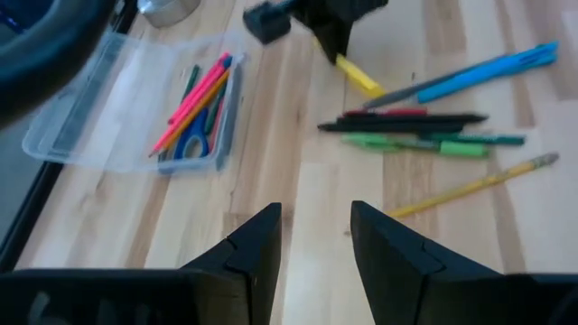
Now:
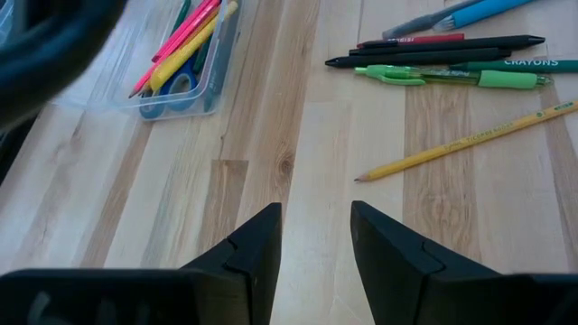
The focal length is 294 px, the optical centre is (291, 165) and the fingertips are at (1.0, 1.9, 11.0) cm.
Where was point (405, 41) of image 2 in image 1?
[381, 113]
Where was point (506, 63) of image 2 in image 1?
[460, 135]
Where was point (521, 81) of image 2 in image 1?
[471, 151]
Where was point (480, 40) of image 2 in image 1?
[440, 115]
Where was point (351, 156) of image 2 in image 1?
[340, 212]
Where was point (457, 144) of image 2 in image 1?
[424, 203]
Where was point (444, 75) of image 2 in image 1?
[413, 143]
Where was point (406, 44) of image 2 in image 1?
[382, 116]
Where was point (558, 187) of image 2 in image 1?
[500, 239]
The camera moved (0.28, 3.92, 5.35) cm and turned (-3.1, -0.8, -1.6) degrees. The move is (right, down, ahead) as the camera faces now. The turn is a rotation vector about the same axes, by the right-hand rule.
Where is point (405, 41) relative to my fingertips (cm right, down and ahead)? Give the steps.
Match in image 1: (381, 113)
Lens distortion: small
Corrected for the turn = (381, 113) rotated by (3.1, 0.8, 1.6) degrees = (388, 99)
Disparity in y = 99 - 41 = 58 px
Pixels from centre = 99 - 165 = -66 px
Depth = (focal length · move down - pixels from centre · move ahead) / disparity = (294 · 3.92 - (-66) · 5.35) / 58 = (1152.48 - (-353.1)) / 58 = 1505.58 / 58 = 26.0 cm
Right of the camera ≈ 10.2 cm
Down from the camera ≈ -11.0 cm
From the fingertips = (right, down, depth) - fingertips = (10.2, -11.0, 26.0) - (1.0, 1.9, 11.0) = (9.2, -12.9, 15.0) cm
Would the fingertips close on that exact spot? no
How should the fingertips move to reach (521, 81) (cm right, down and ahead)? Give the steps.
Match in image 1: (471, 151)
Lens distortion: small
Corrected for the turn = (471, 151) rotated by (3.1, 0.8, 1.6) degrees = (478, 140)
Disparity in y = 140 - 81 = 59 px
Pixels from centre = 140 - 165 = -25 px
Depth = (focal length · move down - pixels from centre · move ahead) / disparity = (294 · 3.92 - (-25) · 5.35) / 59 = (1152.48 - (-133.75)) / 59 = 1286.23 / 59 = 21.8 cm
Right of the camera ≈ 17.4 cm
Down from the camera ≈ -6.3 cm
From the fingertips = (right, down, depth) - fingertips = (17.4, -6.3, 21.8) - (1.0, 1.9, 11.0) = (16.4, -8.2, 10.8) cm
Would the fingertips close on that exact spot? no
